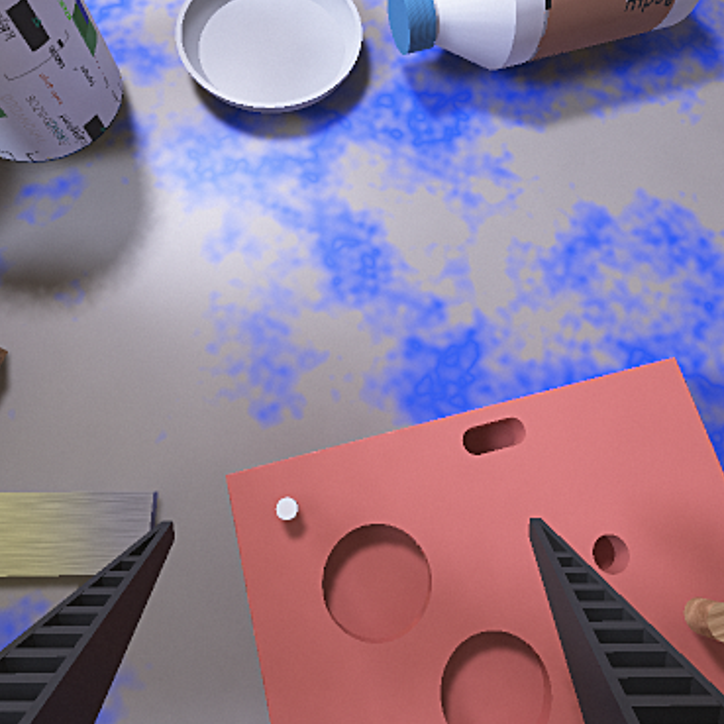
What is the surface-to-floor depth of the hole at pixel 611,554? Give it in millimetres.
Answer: 12 millimeters.
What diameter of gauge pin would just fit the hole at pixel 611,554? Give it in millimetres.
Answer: 12 millimeters.
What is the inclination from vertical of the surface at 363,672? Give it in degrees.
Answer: 90 degrees.
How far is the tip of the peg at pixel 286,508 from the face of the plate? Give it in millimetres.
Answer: 7 millimeters.
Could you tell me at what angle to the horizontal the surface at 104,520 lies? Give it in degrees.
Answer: 0 degrees.
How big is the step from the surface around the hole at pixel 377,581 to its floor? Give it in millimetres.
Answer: 8 millimeters.
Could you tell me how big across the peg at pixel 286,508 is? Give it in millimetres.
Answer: 7 millimeters.
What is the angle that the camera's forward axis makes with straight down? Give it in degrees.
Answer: 14 degrees.
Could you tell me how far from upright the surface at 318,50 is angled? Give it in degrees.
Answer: 90 degrees.
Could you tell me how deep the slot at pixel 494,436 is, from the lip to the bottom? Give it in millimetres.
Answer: 14 millimeters.
